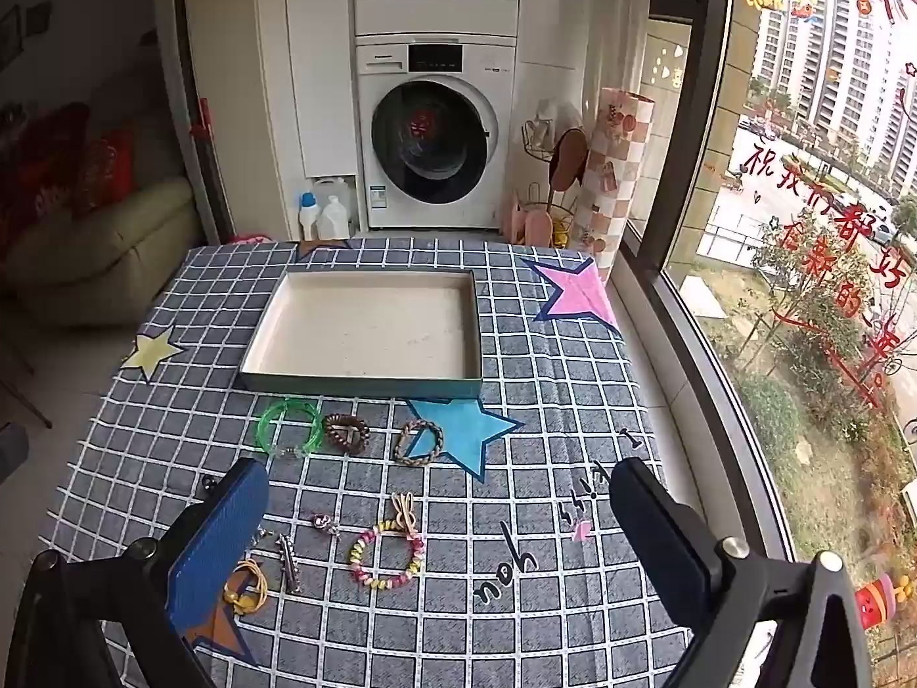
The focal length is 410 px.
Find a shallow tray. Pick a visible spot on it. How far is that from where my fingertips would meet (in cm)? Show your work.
Where the fingertips would meet: pixel (440, 458), depth ≈ 12.9 cm
Shallow tray: pixel (336, 332), depth ≈ 53.4 cm
Forward = object depth − fingertip depth = 53.4 − 12.9 = 40.5 cm
Right of the fingertips ≈ -13.7 cm
Down from the fingertips ≈ -5.6 cm
Straight-line distance = √(forward² + right² + down²) = √(40.5² + (-13.7)² + (-5.6)²) = 43.1 cm
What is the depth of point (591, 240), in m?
1.219
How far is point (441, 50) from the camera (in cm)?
116.4
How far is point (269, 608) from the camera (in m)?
0.291
